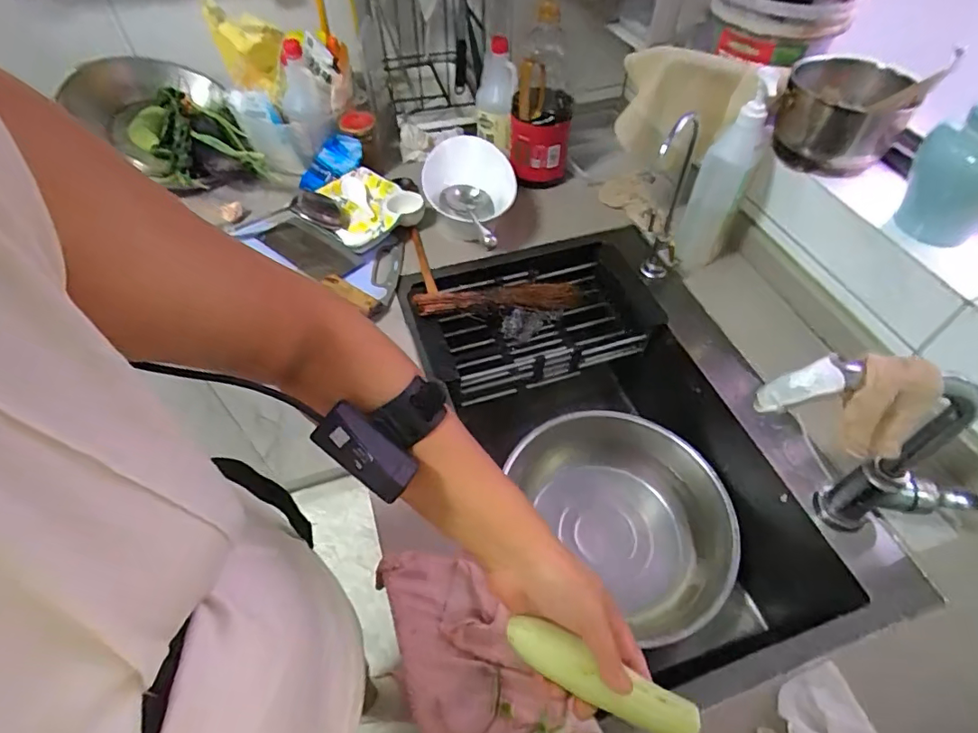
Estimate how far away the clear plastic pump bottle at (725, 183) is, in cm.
78.6
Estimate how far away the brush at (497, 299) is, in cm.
84.3
